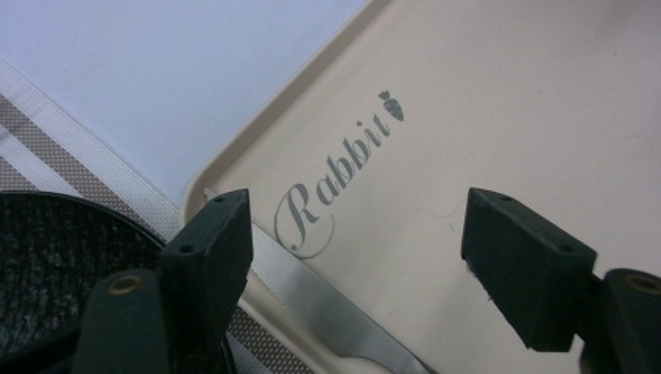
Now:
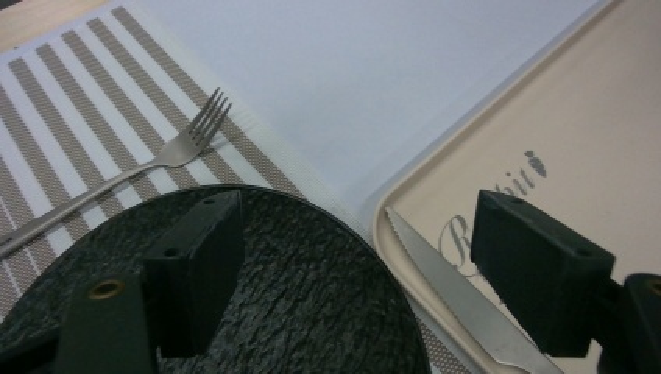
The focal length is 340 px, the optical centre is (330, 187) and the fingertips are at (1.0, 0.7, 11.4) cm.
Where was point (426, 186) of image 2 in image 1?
[259, 153]
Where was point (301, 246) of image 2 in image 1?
[86, 258]
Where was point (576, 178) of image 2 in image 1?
[437, 117]
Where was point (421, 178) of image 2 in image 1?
[253, 144]
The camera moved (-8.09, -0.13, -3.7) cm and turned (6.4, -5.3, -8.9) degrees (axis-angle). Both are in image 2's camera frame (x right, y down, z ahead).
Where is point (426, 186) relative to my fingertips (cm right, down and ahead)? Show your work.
In image 1: (259, 153)
Lens distortion: small
Corrected for the turn = (259, 153) rotated by (-6.4, 5.3, 8.9) degrees = (295, 183)
Shift in x = 295 - 426 = -131 px
Pixels from centre = 295 - 330 = -35 px
Depth = (focal length * move right - pixels from centre * move ahead) / shift = (340 * (-8.09) - (-35) * (-3.7)) / (-131) = (-2750.6 - 129.5) / (-131) = -2880.1 / (-131) = 22.0 cm
Right of the camera = (x - centre x) * depth / focal length = (426 - 330) * 22.0 / 340 = 6.2 cm
Down from the camera = (y - centre y) * depth / focal length = (186 - 187) * 22.0 / 340 = -0.1 cm
From the fingertips = (right, down, depth) - fingertips = (6.2, -0.1, 22.0) - (1.0, 0.7, 11.4) = (5.2, -0.8, 10.6) cm
Between the fingers? no
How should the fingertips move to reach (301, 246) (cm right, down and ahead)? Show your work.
In image 1: (86, 258)
Lens distortion: small
Corrected for the turn = (86, 258) rotated by (-6.4, 5.3, 8.9) degrees = (116, 258)
Shift in x = 116 - 301 = -185 px
Pixels from centre = 116 - 330 = -214 px
Depth = (focal length * move right - pixels from centre * move ahead) / shift = (340 * (-8.09) - (-214) * (-3.7)) / (-185) = (-2750.6 - 791.8) / (-185) = -3542.4 / (-185) = 19.1 cm
Right of the camera = (x - centre x) * depth / focal length = (301 - 330) * 19.1 / 340 = -1.6 cm
Down from the camera = (y - centre y) * depth / focal length = (246 - 187) * 19.1 / 340 = 3.3 cm
From the fingertips = (right, down, depth) - fingertips = (-1.6, 3.3, 19.1) - (1.0, 0.7, 11.4) = (-2.6, 2.6, 7.7) cm
Between the fingers? no
